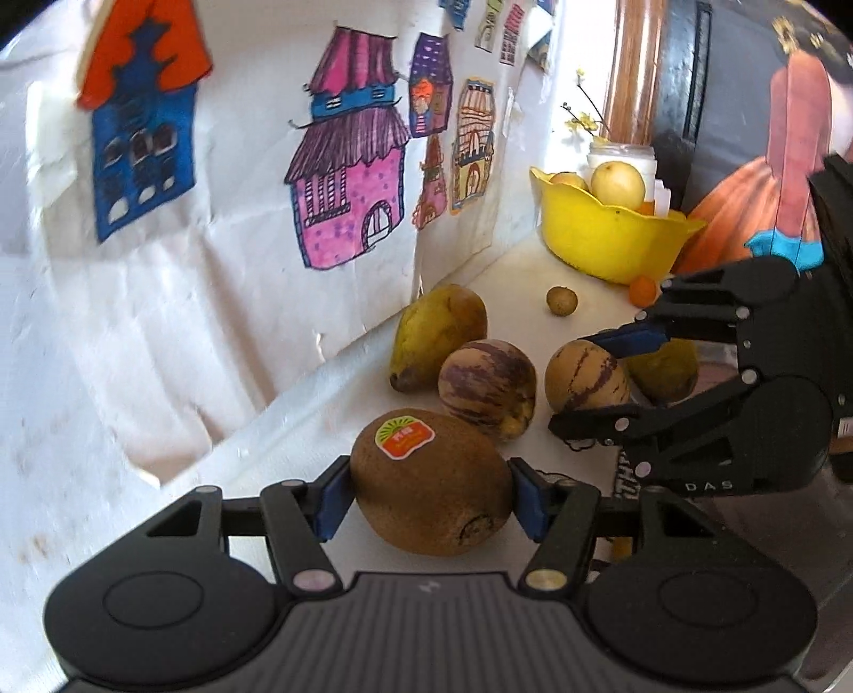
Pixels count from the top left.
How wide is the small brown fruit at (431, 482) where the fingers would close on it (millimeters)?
Around 55mm
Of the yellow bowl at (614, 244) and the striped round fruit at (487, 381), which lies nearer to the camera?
The striped round fruit
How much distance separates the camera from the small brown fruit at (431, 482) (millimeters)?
Around 119mm
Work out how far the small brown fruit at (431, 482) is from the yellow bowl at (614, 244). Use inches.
Around 13.8in
